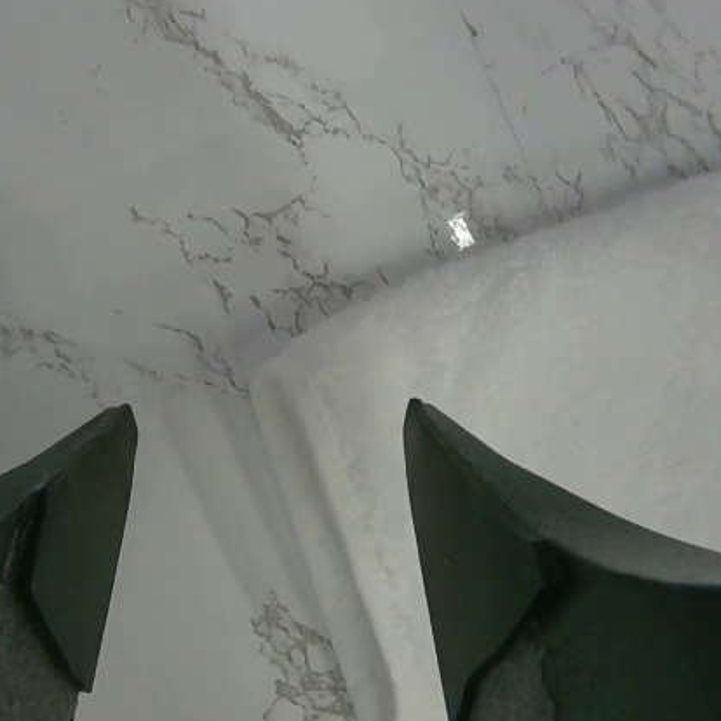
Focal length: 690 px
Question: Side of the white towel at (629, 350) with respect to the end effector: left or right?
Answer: right

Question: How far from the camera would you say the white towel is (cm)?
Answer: 22.7 cm

